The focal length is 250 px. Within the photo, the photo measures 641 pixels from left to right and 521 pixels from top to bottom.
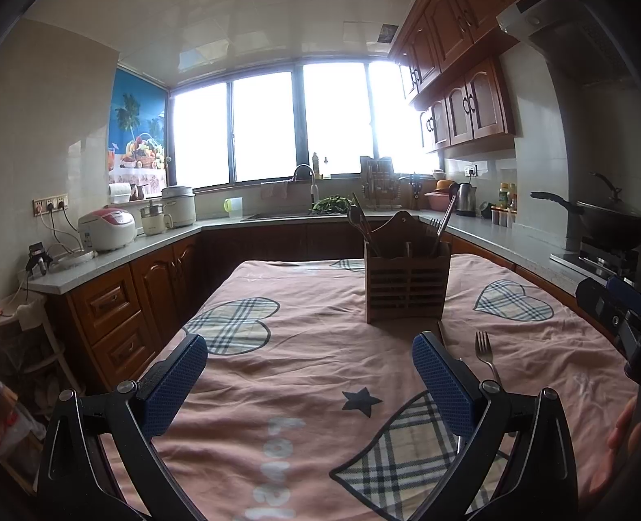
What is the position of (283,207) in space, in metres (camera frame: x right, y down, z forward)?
(-0.300, -0.428, 1.996)

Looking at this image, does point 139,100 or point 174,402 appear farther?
point 139,100

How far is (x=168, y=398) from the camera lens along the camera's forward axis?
6.6cm

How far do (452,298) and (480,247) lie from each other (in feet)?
1.565

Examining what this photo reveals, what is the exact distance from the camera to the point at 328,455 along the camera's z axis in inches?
6.99

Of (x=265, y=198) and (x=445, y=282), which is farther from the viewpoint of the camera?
(x=265, y=198)

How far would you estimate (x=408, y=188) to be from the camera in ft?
5.885

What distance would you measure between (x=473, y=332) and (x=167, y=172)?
266.3 cm

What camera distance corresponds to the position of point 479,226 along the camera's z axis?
105.7 cm

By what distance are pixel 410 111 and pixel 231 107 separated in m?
1.651

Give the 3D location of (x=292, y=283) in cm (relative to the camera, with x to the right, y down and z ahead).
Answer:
(-6.8, 5.5, 60.1)

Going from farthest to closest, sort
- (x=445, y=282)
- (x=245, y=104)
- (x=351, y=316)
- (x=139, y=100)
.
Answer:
1. (x=245, y=104)
2. (x=139, y=100)
3. (x=351, y=316)
4. (x=445, y=282)

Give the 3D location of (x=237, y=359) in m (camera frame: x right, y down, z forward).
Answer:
(-0.115, 0.137, 0.316)

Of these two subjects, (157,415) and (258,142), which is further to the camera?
(258,142)

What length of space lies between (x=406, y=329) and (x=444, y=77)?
4.982 ft

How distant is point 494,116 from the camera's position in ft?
2.761

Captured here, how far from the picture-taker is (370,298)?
0.408 metres

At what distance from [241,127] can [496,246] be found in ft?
7.346

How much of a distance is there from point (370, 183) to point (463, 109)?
0.888m

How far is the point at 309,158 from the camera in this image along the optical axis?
2.095m

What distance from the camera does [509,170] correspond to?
1.114 m

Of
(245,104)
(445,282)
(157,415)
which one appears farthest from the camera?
(245,104)

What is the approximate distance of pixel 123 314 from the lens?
79.6cm
